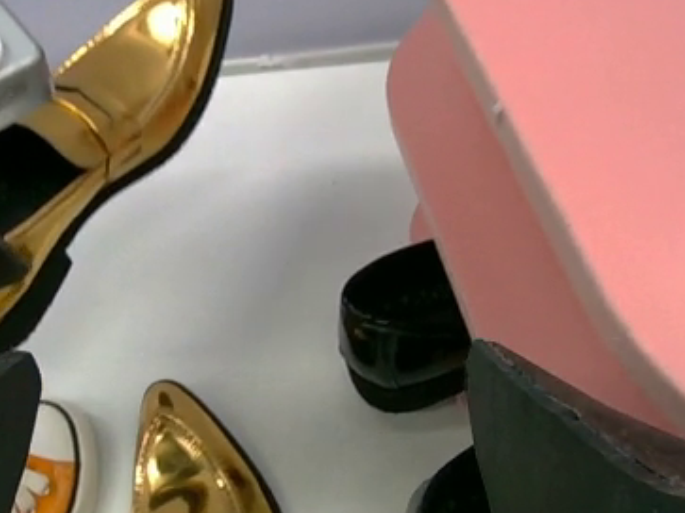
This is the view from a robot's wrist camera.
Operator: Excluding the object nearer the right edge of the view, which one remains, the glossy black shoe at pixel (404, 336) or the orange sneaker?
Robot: The orange sneaker
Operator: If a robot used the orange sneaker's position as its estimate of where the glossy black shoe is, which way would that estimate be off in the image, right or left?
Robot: Left
